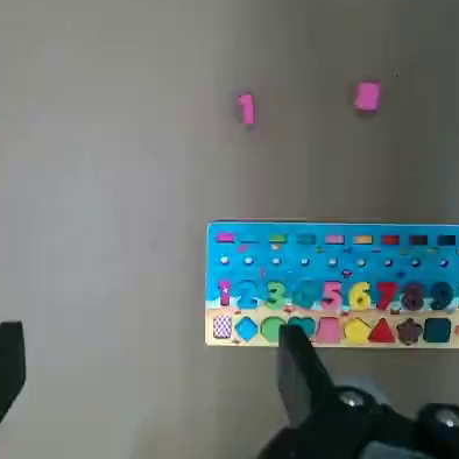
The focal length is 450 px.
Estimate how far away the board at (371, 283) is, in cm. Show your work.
Physical size ~ 17.8 cm
Edge pixels: (370, 347), (372, 224)
Size in the image = sqrt((372 - 370)**2 + (347 - 224)**2) = 123 px
Depth = focal length * physical size / size in the image = 450 * 17.8 / 123 = 65.1 cm
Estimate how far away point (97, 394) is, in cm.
65.6
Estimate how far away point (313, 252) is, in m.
0.614
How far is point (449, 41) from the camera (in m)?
0.571
